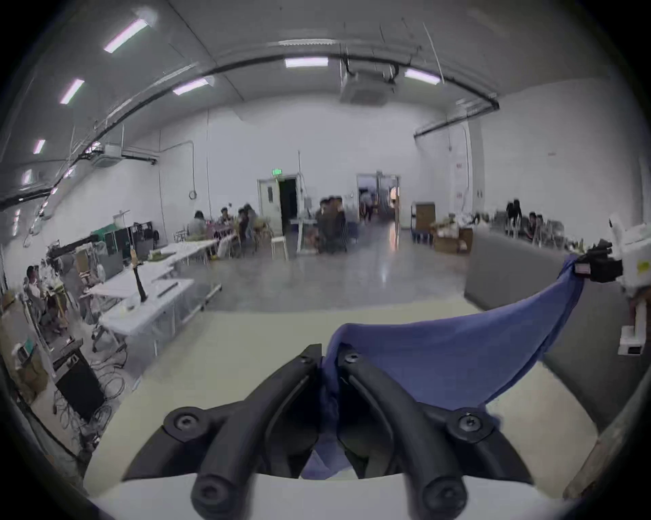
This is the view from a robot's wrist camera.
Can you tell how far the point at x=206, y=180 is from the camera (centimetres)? 586.0
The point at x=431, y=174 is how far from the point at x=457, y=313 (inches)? 291.2
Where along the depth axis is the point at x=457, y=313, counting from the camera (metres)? 1.019
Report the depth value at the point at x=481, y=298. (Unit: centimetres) 99.7
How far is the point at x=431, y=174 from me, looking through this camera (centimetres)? 645.8
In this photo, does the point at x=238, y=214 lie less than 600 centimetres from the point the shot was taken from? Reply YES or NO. YES
